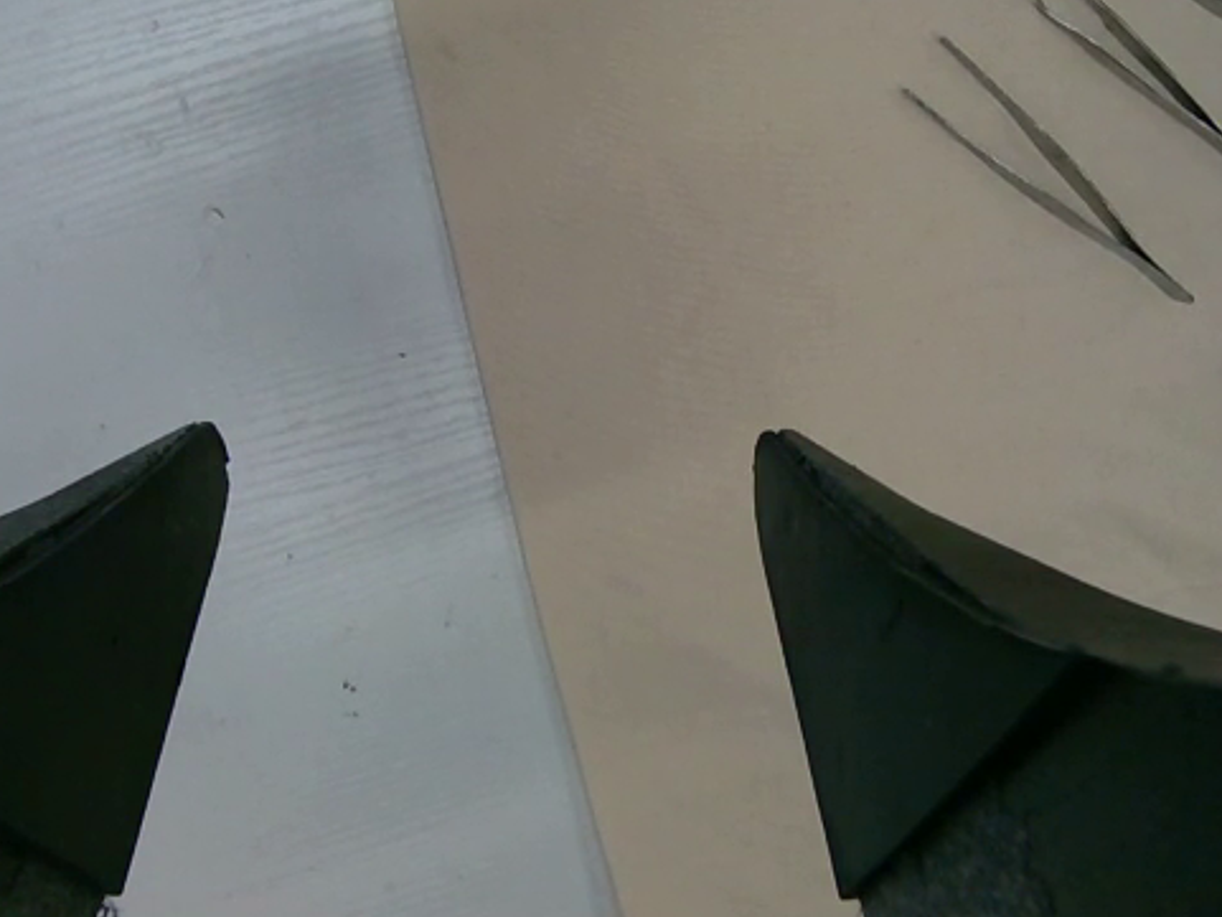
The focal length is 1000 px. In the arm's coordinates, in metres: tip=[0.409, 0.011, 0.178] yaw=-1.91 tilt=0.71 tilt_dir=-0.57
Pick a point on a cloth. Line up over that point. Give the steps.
Cloth: at (735, 19)
Going straight down, the gripper lands at: (414, 285)
Gap right in the image ≈ 0.098 m
Gap up in the image ≈ 0.080 m
Image right, in the arm's axes = (cos(yaw), sin(yaw)) = (cos(-1.91), sin(-1.91)) = (-0.333, -0.943)
Image up, in the arm's axes = (-sin(yaw), cos(yaw)) = (0.943, -0.333)
Move = gap right · image right + gap up · image up = 0.098 · (-0.333, -0.943) + 0.080 · (0.943, -0.333) = (0.043, -0.119) m
Target = tip + move = (0.409, 0.011) + (0.043, -0.119) = (0.452, -0.108) m
Length of the move = √(0.043² + (-0.119)²) = 0.127 m
Lined up before moving (within 0.02 m)? 0.127 ≥ 0.02, so no
